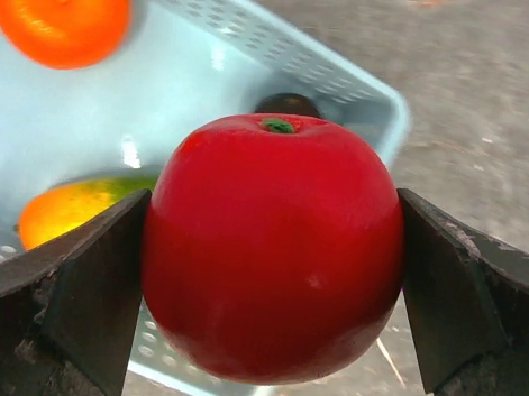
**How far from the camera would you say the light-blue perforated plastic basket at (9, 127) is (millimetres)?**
294

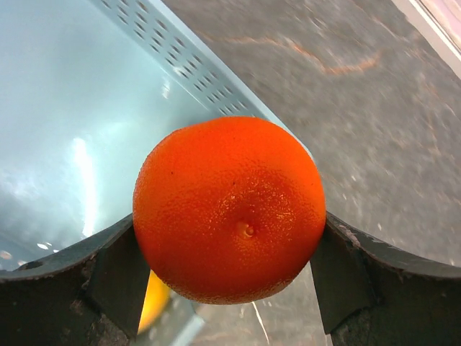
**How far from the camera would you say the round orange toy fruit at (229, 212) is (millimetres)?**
91

